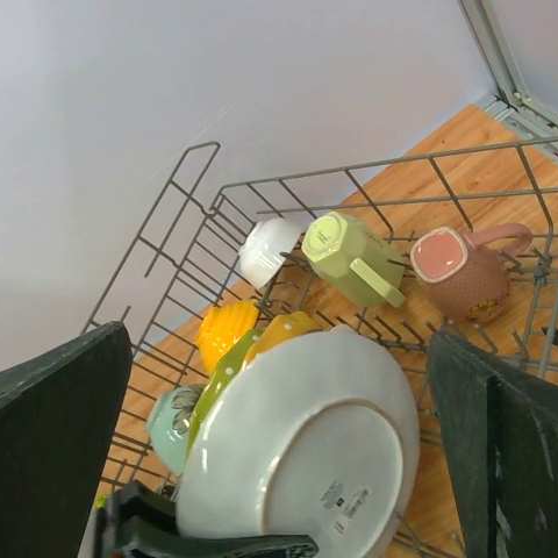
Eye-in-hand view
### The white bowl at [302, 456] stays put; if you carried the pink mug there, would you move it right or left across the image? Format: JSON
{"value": "left"}

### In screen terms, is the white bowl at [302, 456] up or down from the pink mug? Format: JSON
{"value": "down"}

